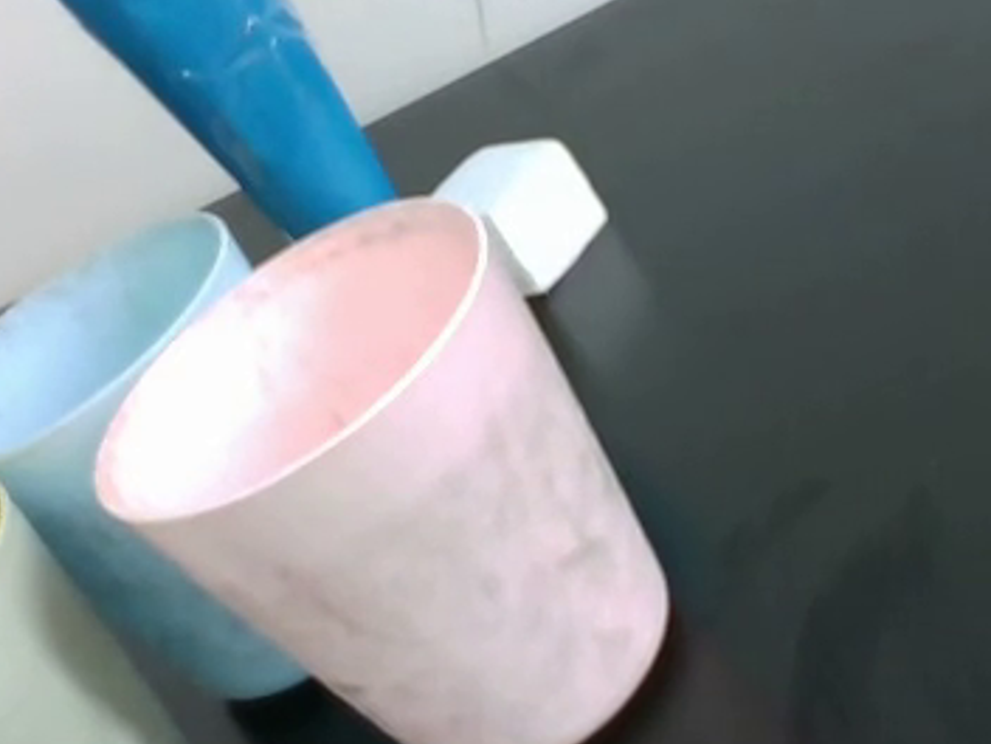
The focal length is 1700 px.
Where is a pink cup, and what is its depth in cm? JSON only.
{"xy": [364, 452], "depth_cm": 21.8}
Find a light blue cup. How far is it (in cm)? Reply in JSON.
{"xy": [26, 398], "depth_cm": 30.5}
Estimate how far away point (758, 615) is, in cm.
26.3
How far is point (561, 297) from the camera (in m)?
0.363
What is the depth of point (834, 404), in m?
0.290
